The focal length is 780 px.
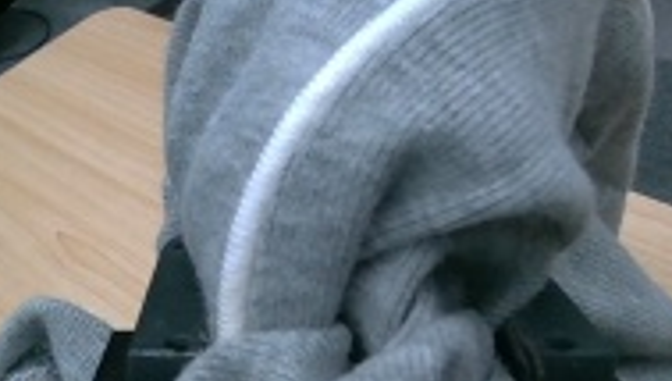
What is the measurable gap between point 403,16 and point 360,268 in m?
0.026

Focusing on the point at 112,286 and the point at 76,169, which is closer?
the point at 112,286

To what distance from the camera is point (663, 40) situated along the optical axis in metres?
1.470

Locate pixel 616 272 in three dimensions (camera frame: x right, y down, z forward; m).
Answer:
(0.039, 0.012, 0.111)

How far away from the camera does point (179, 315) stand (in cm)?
8.7

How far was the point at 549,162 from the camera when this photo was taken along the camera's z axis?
8.2cm

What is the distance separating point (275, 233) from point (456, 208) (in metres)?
0.019

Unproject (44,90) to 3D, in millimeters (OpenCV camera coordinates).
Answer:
(-196, -67, 508)

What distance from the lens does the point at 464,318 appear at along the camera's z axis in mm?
85

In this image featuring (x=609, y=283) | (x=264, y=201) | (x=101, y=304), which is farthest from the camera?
(x=101, y=304)

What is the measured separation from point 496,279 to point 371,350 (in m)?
0.017

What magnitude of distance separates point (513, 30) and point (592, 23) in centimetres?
1.4

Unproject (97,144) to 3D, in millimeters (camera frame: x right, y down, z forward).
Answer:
(-145, -28, 461)

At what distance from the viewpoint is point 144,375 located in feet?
0.263

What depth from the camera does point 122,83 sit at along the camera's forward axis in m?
0.503

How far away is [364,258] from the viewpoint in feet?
0.270

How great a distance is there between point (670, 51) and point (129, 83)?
1209 millimetres

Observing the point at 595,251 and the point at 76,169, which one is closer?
the point at 595,251

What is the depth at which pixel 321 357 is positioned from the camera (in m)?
0.078

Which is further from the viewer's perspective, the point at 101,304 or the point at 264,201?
the point at 101,304

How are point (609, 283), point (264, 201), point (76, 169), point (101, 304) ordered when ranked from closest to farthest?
point (264, 201), point (609, 283), point (101, 304), point (76, 169)

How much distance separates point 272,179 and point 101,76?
46.5 cm

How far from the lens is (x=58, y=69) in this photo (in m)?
0.524
